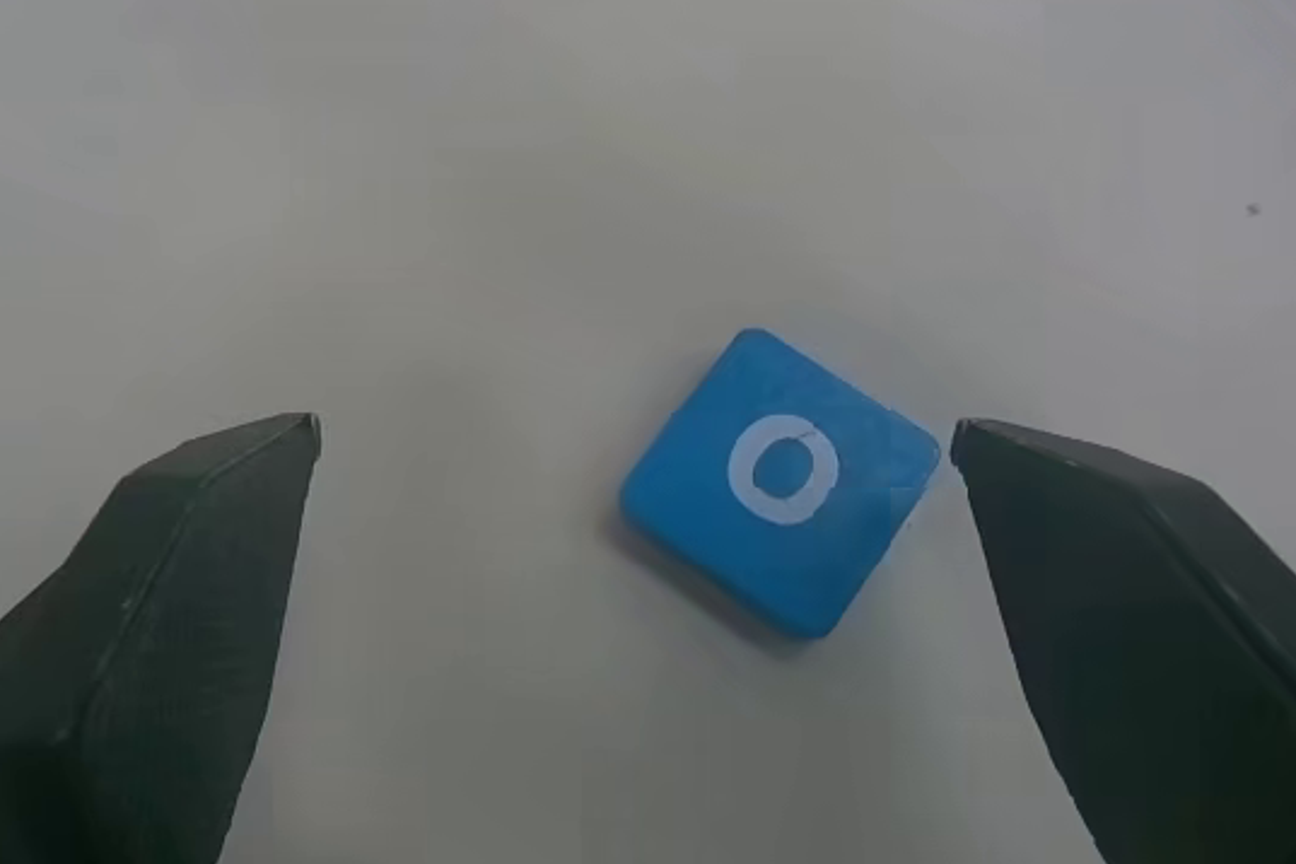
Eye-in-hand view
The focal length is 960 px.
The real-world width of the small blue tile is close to 3.0 cm.
